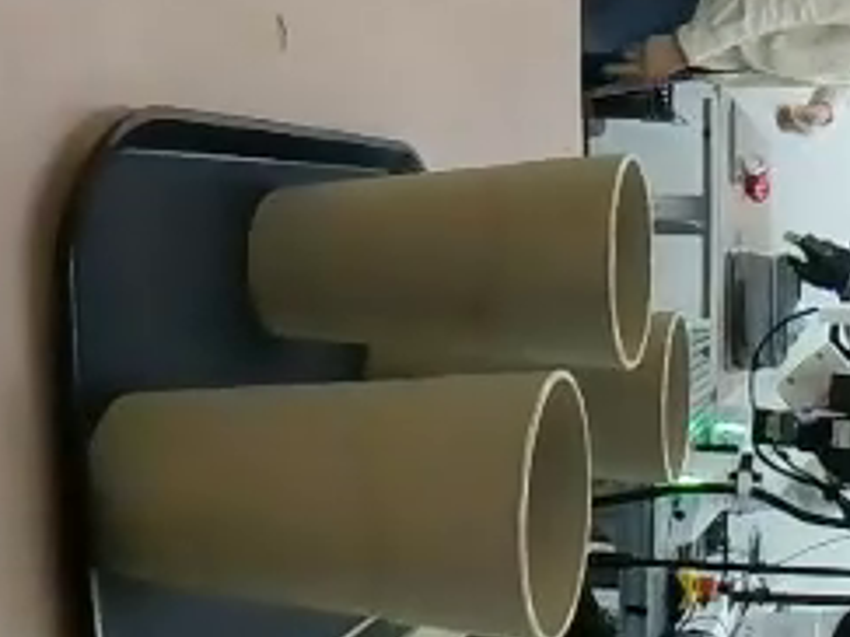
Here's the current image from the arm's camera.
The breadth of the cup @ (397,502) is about 0.070 metres.
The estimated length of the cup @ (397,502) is 0.166 metres.
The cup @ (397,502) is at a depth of 0.368 metres.
